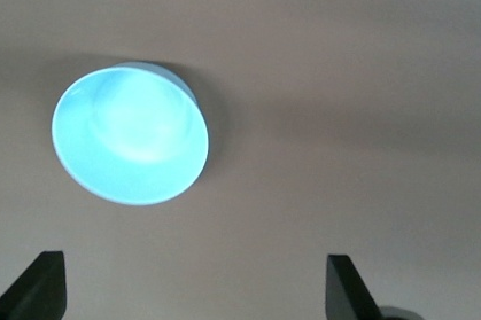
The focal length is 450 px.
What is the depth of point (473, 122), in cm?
36.7
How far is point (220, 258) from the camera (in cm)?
44.4
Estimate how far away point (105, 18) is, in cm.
34.5
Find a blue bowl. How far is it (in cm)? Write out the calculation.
Position in the image: (130, 134)
Edges: (110, 67), (148, 204)
Span in the image = √((148 - 110)² + (204 - 67)²) = 142 px
Physical span ≈ 11.6 cm
Distance = focal length · physical span / span in the image = 450 · 11.6 / 142 = 36.8 cm
